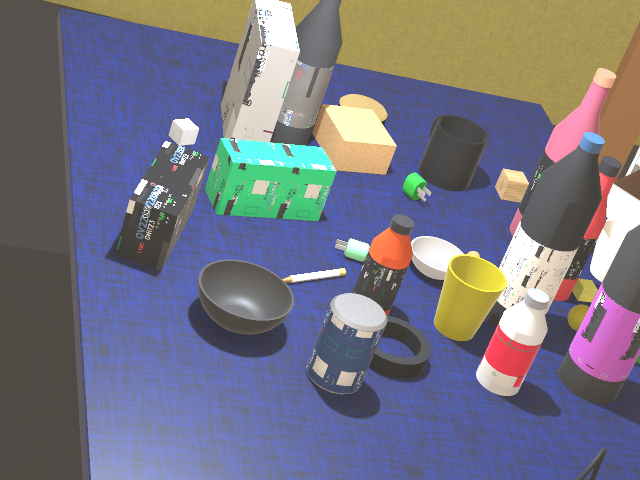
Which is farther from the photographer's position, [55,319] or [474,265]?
[55,319]

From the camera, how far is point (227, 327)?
184.6cm

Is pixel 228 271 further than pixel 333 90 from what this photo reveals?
No

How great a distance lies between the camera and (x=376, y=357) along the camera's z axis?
1890 mm

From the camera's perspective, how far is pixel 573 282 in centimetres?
217.9

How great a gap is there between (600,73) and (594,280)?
328 millimetres

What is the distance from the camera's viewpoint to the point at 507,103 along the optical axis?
2730 mm

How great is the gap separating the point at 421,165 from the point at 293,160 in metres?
0.349

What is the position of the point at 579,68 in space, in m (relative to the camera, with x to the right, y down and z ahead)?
(0.841, -0.556, 4.734)

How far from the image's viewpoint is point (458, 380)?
1940 mm

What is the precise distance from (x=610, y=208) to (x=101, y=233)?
6.625ft

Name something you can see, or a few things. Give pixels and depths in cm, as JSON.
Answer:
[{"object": "box", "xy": [354, 139], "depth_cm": 229.5}, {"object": "plug", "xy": [415, 187], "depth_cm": 229.0}]

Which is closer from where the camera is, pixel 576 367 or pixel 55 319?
pixel 576 367

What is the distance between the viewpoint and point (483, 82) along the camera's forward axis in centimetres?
473.5

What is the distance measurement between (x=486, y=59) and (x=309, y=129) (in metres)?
2.463

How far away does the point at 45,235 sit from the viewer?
3.438 meters

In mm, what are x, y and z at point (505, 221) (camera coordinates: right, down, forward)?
(298, -30, 2345)

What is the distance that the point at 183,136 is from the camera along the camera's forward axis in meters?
2.218
